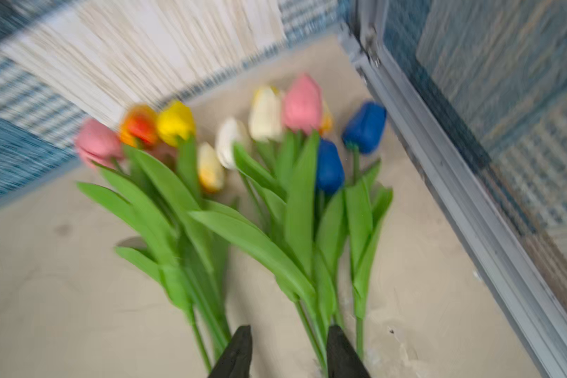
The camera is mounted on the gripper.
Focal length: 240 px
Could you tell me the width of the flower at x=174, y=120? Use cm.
approx. 3.5 cm

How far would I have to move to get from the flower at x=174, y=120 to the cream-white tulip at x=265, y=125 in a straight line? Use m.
approx. 0.090 m

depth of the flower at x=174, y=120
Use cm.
approx. 22.0 cm

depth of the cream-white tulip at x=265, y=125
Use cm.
approx. 20.0 cm

